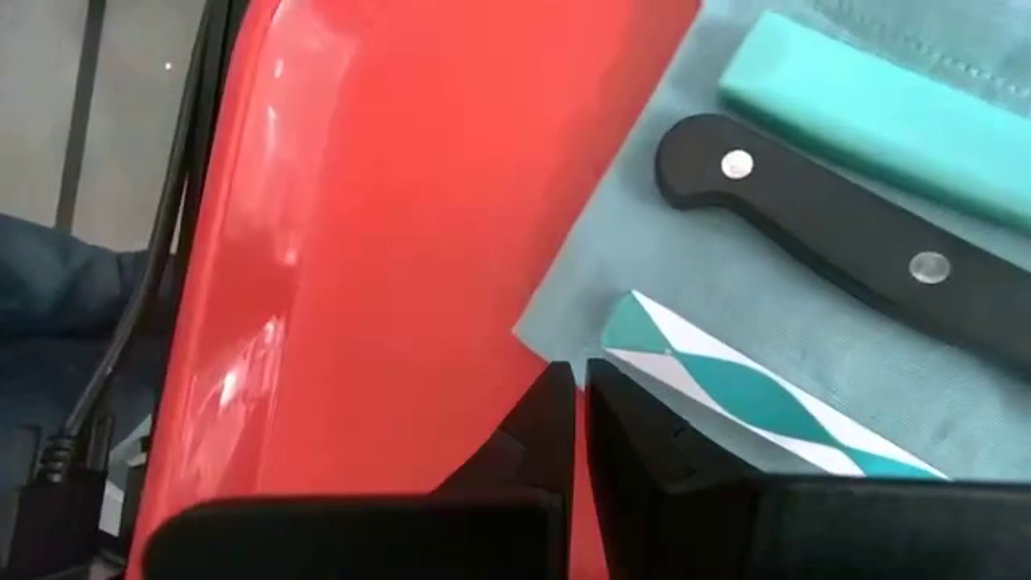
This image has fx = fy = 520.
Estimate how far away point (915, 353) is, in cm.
9.7
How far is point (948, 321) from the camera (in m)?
0.094
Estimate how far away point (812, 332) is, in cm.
10.3
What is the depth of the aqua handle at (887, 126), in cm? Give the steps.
True span ≈ 2.1 cm
Endpoints: (866, 176), (911, 71)
Apparent span = √((911 - 866)² + (176 - 71)²) = 114 px
Distance = focal length · true span / apparent span = 520 · 2.1 / 114 = 9.6 cm
